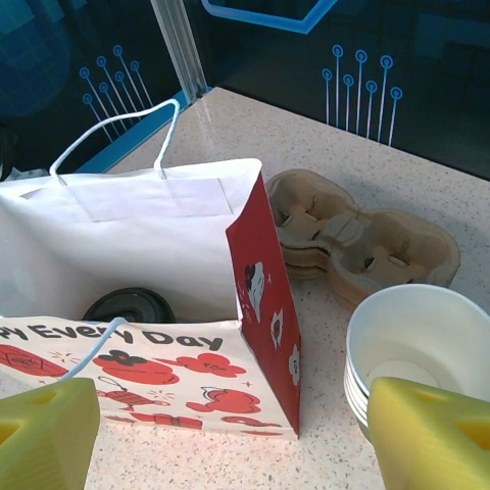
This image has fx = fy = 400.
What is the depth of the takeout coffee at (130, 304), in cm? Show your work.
Actual size: about 7.1 cm
Edges: (93, 303), (169, 306)
Apparent size = sqrt((169 - 93)^2 + (306 - 303)^2) = 76 px
Depth = focal length * actual size / apparent size = 400 * 7.1 / 76 = 37.4 cm
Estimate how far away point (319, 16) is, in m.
0.529
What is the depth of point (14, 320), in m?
0.215
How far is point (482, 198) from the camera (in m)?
0.497
